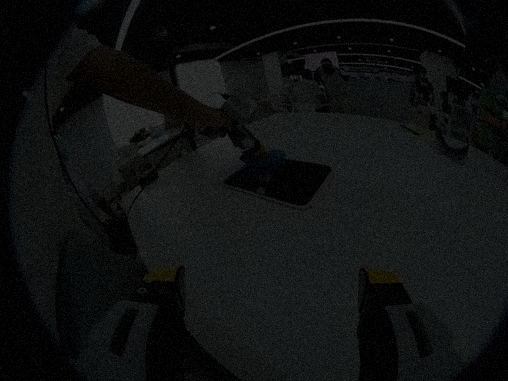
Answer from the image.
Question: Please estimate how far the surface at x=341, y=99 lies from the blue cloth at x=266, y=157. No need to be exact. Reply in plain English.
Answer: It's about 2.2 m.

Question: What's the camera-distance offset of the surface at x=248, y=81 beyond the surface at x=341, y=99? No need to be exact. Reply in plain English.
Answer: by 3.1 m

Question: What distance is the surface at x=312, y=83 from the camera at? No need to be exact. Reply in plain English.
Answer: Somewhere near 1.9 m.

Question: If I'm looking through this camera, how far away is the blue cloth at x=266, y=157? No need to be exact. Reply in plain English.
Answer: Close to 0.4 m.

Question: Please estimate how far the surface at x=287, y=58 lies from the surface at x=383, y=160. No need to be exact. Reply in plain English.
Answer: About 6.8 m apart.

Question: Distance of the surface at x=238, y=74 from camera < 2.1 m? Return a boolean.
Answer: false

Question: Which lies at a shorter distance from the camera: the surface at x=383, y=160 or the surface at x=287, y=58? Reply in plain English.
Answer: Pretty sure it's the surface at x=383, y=160.

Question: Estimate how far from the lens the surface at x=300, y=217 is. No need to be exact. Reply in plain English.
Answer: It's roughly 0.3 m from the lens.

